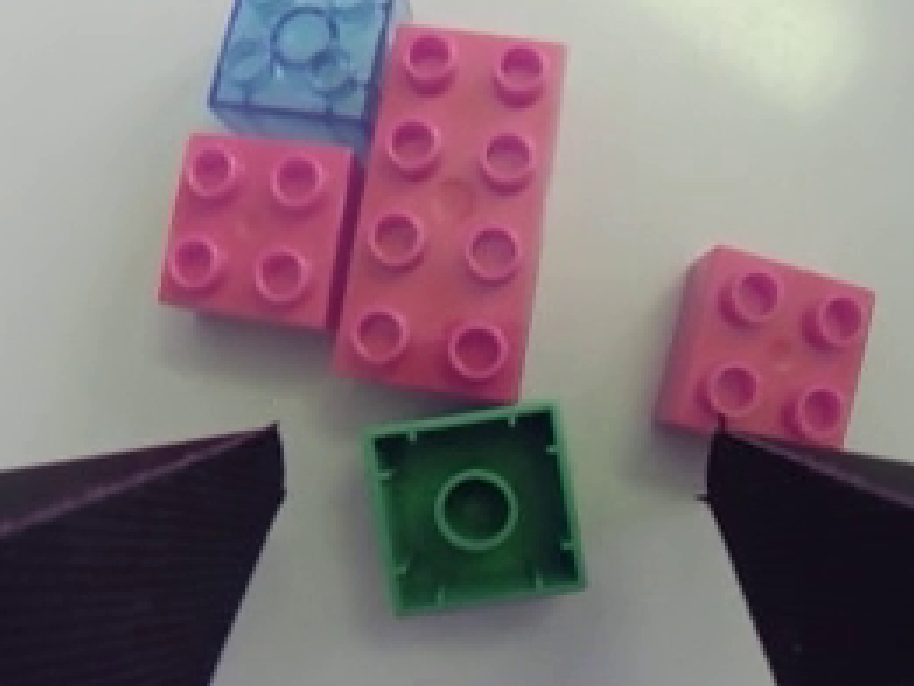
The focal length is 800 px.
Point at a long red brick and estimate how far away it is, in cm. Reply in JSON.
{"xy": [453, 215], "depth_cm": 13.2}
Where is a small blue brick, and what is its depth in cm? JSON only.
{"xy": [309, 40], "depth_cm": 14.0}
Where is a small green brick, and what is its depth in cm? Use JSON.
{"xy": [478, 512], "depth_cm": 12.6}
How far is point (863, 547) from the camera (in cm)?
7.6
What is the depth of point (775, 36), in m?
0.158
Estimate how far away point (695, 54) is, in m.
0.158
